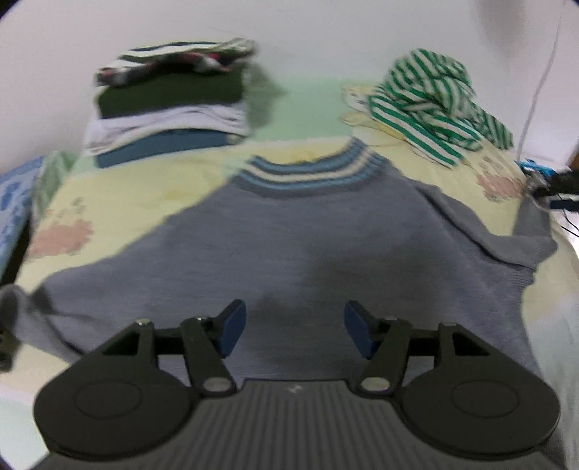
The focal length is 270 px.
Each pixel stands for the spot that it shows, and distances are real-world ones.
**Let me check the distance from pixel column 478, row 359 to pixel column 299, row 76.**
~568 mm

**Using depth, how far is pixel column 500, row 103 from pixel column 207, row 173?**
~793 mm

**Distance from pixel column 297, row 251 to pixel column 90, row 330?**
~199 mm

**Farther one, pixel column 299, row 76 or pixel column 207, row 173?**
pixel column 299, row 76

